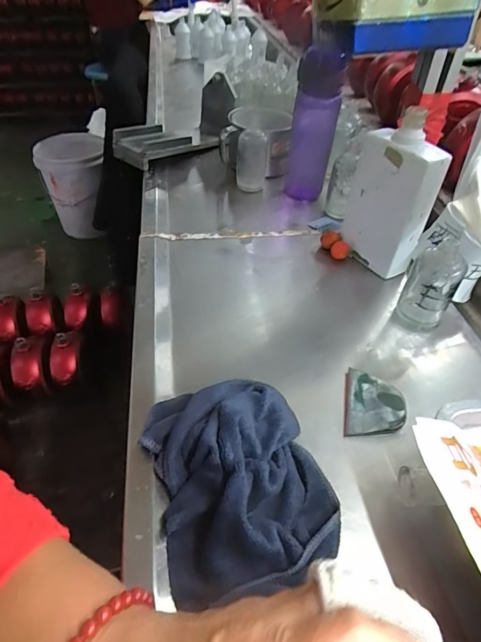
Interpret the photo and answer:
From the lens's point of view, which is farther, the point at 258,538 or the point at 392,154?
the point at 392,154

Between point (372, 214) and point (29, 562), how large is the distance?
534mm

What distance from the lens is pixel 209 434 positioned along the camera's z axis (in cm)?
33.5

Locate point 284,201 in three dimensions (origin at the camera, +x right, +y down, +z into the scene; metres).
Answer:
(0.080, -0.219, 0.741)

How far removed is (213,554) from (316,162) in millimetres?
674

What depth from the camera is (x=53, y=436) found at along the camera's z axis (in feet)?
2.88

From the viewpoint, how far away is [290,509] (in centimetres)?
32.7

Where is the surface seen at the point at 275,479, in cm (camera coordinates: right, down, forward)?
(2.8, 12.9, 32.9)

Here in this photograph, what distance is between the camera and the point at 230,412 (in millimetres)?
343

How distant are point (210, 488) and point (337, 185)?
0.58 metres

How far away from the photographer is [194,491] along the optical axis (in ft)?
1.08

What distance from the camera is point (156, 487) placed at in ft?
1.13

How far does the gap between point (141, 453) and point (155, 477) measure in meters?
0.03

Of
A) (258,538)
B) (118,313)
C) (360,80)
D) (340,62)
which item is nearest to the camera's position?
(258,538)

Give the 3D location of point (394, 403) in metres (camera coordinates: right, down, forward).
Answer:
(0.158, 0.085, 0.417)

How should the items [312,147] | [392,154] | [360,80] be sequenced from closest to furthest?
[392,154] → [312,147] → [360,80]

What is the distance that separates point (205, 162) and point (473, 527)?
0.81 m

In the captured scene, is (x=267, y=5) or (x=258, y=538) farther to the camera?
(x=267, y=5)

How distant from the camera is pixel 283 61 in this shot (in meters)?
1.05

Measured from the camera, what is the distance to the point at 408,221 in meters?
0.53

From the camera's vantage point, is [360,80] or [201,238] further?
[360,80]

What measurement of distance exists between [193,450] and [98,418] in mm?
625

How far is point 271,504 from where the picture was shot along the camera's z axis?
33.2cm
